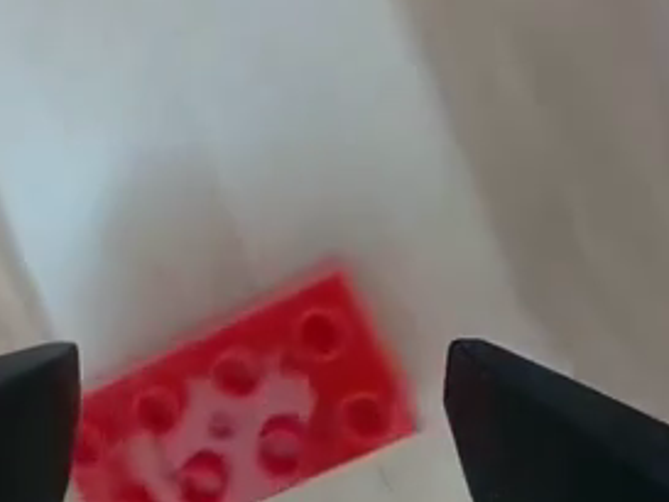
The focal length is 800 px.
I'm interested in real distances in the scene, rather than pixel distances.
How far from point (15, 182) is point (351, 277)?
0.229 ft

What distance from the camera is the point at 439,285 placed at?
0.512ft

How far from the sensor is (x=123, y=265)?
155 millimetres

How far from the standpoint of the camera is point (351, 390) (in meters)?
0.142

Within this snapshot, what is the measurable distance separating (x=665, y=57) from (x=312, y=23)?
6.2 cm

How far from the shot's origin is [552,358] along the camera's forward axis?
158 mm

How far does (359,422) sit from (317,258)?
0.106 ft

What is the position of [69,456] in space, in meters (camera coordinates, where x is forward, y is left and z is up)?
(0.099, 0.034, -0.027)

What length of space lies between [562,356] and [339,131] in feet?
0.194

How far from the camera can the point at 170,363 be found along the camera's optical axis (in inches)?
5.63

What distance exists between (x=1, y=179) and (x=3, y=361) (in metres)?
0.075

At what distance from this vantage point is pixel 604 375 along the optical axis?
0.159m

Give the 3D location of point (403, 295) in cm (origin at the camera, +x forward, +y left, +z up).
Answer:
(15.6, -1.2, -0.8)

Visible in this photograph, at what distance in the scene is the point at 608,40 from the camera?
0.149m

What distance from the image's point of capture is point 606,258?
0.155 meters

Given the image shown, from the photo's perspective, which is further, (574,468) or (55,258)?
(55,258)

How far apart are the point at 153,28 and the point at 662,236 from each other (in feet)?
0.331

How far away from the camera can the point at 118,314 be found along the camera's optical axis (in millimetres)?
157

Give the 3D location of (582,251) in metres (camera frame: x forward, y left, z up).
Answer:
(0.155, -0.044, 0.000)

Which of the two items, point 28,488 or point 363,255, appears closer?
point 28,488
